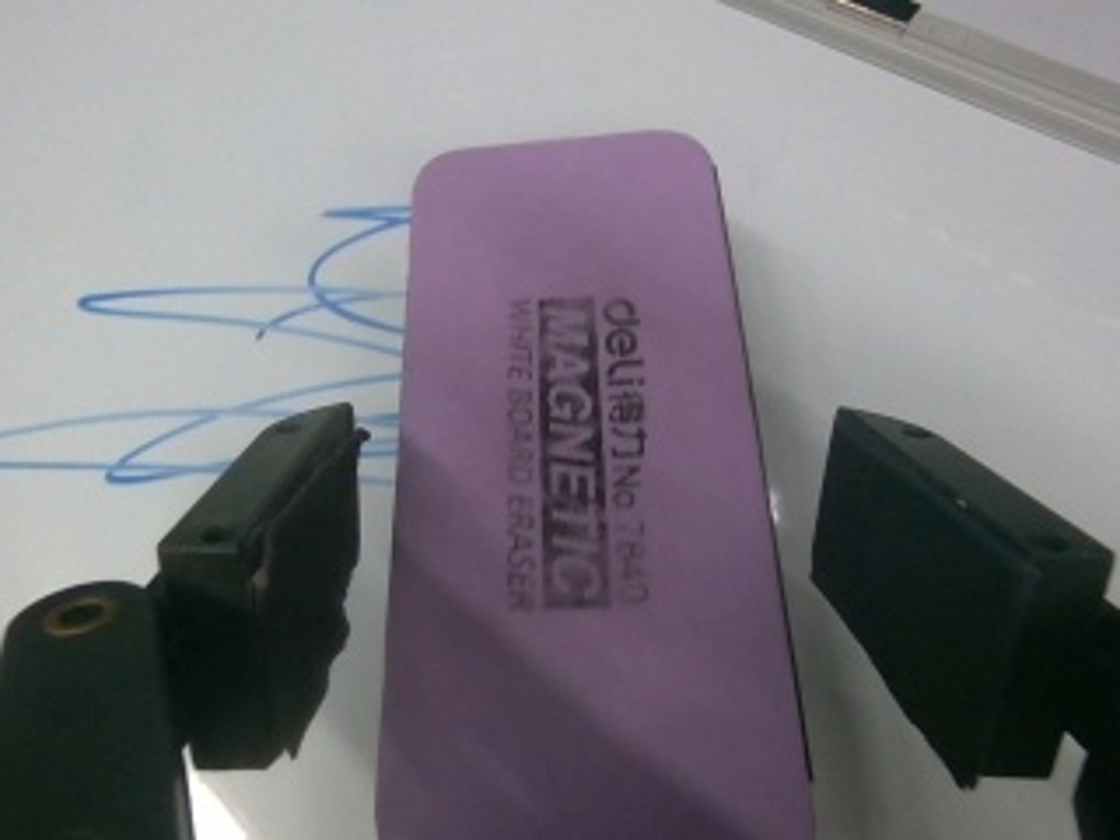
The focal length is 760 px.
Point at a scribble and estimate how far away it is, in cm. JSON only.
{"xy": [320, 313], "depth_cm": 15.4}
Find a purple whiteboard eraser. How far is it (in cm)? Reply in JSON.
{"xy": [589, 722], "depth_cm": 9.1}
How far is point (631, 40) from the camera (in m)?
0.175
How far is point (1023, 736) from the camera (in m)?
0.067
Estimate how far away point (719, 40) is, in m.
0.172
